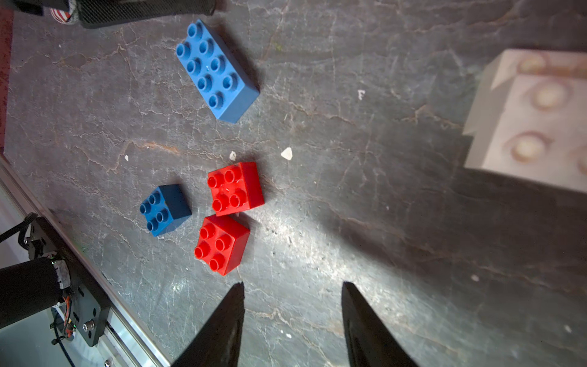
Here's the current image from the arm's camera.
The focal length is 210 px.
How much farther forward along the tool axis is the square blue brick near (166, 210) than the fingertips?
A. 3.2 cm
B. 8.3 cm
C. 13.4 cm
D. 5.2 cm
B.
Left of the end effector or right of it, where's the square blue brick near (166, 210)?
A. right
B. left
B.
